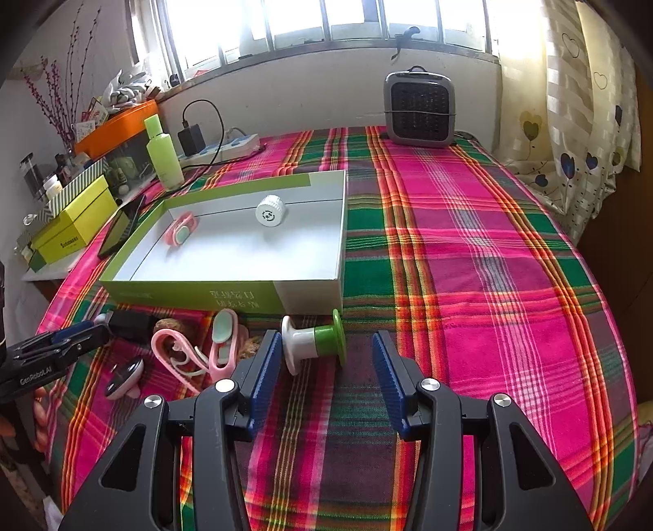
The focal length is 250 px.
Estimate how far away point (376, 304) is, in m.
0.167
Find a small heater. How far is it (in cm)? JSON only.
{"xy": [420, 108], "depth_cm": 31.3}
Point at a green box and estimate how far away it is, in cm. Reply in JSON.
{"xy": [229, 294], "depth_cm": 15.9}
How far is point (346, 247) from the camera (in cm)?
21.1
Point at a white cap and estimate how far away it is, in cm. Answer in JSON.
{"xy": [269, 210], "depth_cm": 23.1}
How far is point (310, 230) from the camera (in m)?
0.231
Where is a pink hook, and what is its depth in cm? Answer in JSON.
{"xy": [176, 351], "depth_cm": 13.6}
